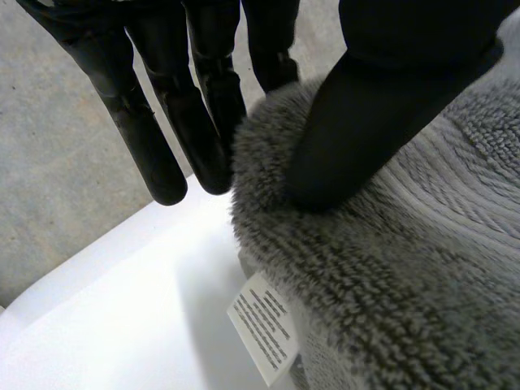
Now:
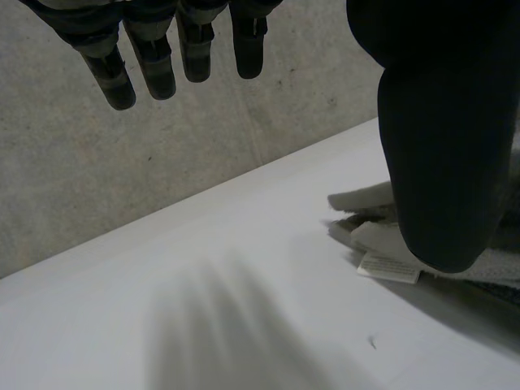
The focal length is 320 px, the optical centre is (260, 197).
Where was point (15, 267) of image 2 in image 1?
[46, 267]
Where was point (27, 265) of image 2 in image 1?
[58, 262]
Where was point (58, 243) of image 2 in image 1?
[87, 230]
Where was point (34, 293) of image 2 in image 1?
[74, 296]
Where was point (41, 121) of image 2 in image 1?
[27, 76]
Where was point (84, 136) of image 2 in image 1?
[88, 88]
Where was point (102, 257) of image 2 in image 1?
[148, 236]
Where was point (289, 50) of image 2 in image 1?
out of view
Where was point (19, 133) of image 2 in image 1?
[3, 97]
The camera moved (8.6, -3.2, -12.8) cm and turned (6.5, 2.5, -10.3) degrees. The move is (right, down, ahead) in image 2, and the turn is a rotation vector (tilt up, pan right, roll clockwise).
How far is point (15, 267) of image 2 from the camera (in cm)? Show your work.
In image 1: (46, 267)
Lens distortion: small
With the camera's turn undone = (46, 267) rotated by (-6.5, -2.5, 10.3) degrees = (6, 265)
Parallax in x = 6 - 15 = -9 px, too small to triangulate
Estimated depth: about 56.1 cm
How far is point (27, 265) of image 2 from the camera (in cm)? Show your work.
In image 1: (58, 262)
Lens distortion: small
With the camera's turn undone = (58, 262) rotated by (-6.5, -2.5, 10.3) degrees = (20, 262)
Parallax in x = 20 - 27 = -7 px, too small to triangulate
Estimated depth: about 56.6 cm
